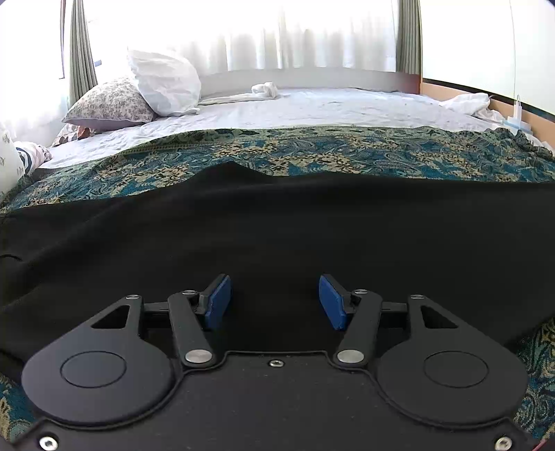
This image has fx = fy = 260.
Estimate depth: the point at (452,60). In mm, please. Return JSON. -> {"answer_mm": 998}
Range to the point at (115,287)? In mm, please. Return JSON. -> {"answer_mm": 151}
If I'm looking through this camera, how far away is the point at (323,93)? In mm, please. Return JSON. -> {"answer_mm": 1186}
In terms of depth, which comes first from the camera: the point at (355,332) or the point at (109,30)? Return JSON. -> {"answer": "point at (355,332)"}
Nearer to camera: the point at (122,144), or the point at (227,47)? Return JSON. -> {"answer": "point at (122,144)"}
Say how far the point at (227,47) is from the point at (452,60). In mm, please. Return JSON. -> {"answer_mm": 1330}
